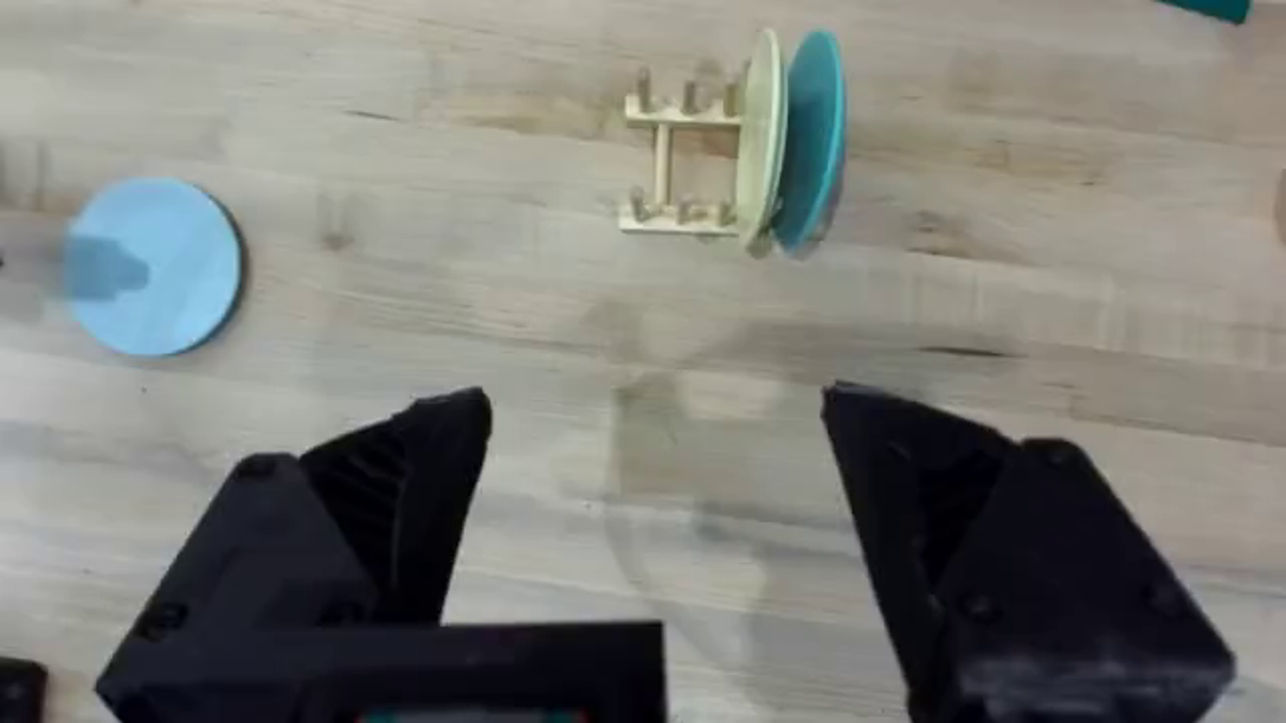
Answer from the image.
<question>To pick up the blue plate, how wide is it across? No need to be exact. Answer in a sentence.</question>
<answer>In reality, the blue plate is 0.12 metres wide.</answer>
